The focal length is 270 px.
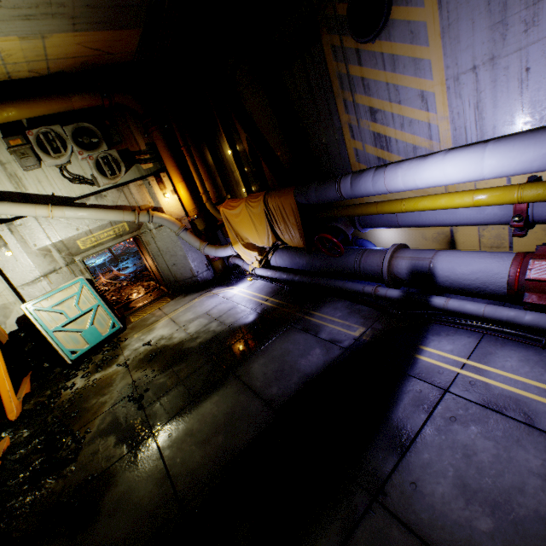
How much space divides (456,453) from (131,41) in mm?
10664

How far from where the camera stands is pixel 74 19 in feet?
19.0

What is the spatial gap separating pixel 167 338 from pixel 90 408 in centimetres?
214

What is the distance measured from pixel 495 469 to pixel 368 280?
12.2ft

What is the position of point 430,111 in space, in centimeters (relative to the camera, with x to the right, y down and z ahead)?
(264, -272, 459)

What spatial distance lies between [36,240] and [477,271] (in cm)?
1027

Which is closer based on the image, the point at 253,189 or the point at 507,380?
the point at 507,380

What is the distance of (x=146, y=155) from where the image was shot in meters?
9.15

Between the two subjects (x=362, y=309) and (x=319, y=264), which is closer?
(x=362, y=309)

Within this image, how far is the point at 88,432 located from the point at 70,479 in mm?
862

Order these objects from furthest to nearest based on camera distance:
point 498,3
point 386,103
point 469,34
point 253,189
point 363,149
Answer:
point 253,189 > point 363,149 > point 386,103 > point 469,34 > point 498,3

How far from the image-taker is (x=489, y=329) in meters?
3.80

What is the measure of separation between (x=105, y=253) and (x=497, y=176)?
36.3 meters

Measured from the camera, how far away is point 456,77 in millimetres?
4125

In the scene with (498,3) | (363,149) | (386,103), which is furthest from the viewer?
(363,149)

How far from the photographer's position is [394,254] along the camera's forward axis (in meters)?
5.24

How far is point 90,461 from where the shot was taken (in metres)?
4.22

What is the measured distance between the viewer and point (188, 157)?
28.9ft

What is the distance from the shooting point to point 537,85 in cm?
357

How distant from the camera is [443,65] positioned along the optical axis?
4.18 m

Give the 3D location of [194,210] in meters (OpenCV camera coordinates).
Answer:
(-2.78, -2.21, 9.62)

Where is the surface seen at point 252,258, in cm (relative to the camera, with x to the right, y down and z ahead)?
(-68, -49, 892)

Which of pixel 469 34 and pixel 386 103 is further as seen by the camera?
pixel 386 103
